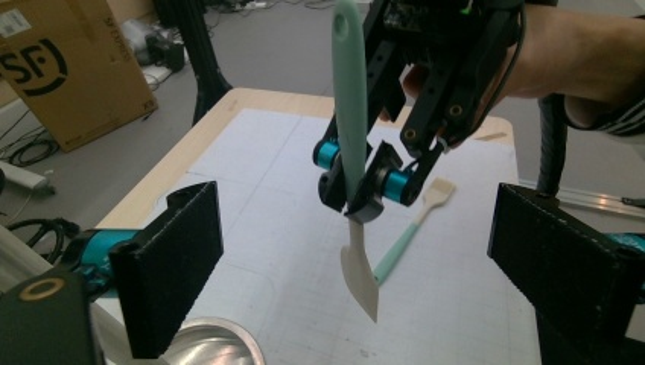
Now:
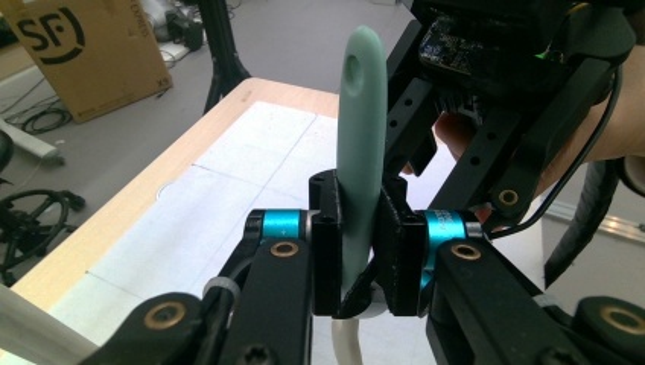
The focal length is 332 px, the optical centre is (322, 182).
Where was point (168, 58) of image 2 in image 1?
[151, 81]
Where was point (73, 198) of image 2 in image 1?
[67, 225]
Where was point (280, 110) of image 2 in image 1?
[266, 114]
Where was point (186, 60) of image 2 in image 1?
[169, 81]
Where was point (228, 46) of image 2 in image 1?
[210, 63]
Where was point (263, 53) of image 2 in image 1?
[245, 68]
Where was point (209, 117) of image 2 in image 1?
[198, 128]
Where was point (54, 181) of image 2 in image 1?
[46, 210]
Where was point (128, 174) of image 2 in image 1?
[121, 197]
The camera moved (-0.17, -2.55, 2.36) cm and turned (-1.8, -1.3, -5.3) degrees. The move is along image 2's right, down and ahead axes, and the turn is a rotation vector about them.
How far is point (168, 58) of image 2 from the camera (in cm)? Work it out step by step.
Same point in image 1: (151, 81)
Lens distortion: small
With the camera's turn undone = (151, 81) rotated by (1.8, 1.3, 5.3) degrees = (169, 56)
Parallax in y = 56 - 58 = -2 px, too small to triangulate
Estimated depth: about 198.7 cm
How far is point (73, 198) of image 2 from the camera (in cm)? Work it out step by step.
Same point in image 1: (67, 225)
Lens distortion: small
With the camera's turn undone = (67, 225) rotated by (1.8, 1.3, 5.3) degrees = (77, 191)
Parallax in y = 191 - 198 = -7 px, too small to triangulate
Estimated depth: about 120.6 cm
